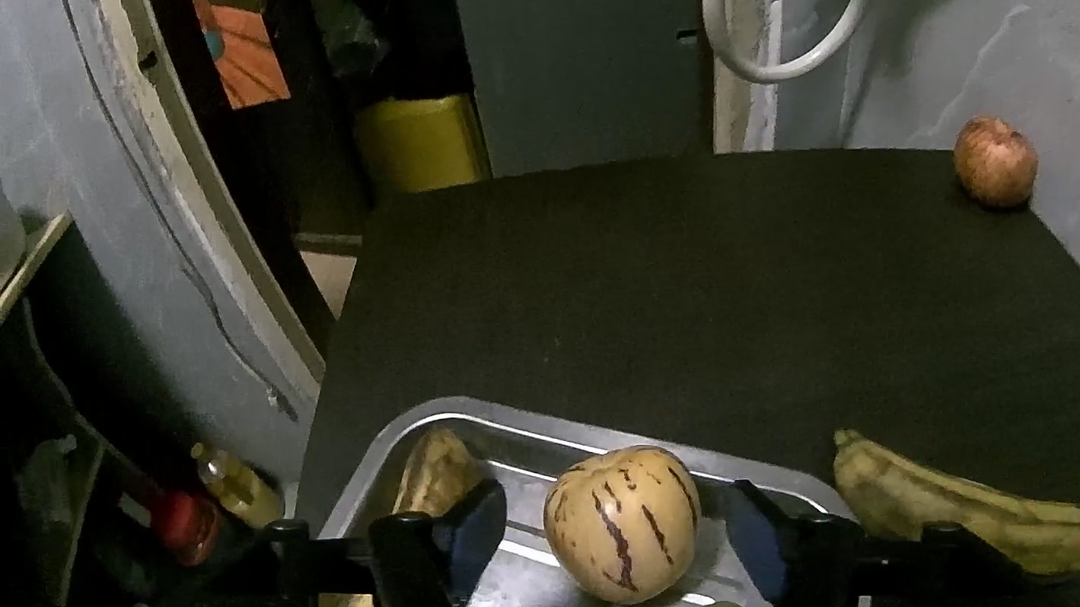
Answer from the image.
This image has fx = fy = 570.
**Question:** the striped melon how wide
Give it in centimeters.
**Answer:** 5.0 centimetres.

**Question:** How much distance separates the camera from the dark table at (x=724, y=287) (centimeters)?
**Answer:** 30.0 centimetres.

